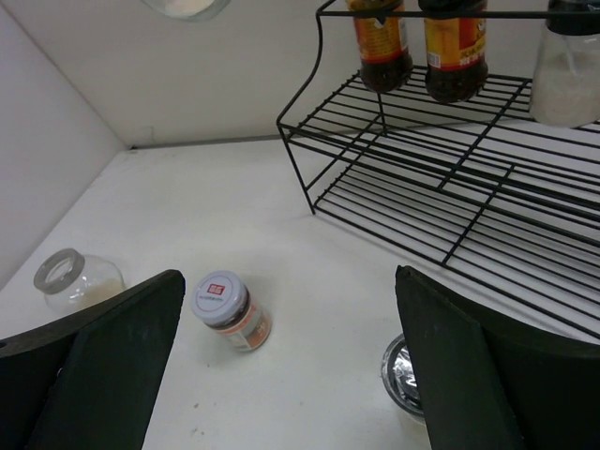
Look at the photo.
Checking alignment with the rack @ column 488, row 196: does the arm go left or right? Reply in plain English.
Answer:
To grasp the rack @ column 488, row 196, the jaws have to slide right.
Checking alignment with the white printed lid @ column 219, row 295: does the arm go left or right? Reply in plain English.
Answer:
To grasp the white printed lid @ column 219, row 295, the jaws have to slide left.
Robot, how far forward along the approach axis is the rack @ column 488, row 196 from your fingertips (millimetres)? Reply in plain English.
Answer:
The rack @ column 488, row 196 lies ahead of the gripper tips, along the gripper axis, by 265 millimetres.
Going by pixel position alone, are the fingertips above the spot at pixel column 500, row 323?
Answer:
Yes.
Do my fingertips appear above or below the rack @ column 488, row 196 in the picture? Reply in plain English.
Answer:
The fingertips appear below the rack @ column 488, row 196 in the picture.
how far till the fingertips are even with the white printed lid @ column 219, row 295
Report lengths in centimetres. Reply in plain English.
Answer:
Moving straight along its axis, the tool tip reaches the level of the white printed lid @ column 219, row 295 after 12.1 centimetres.
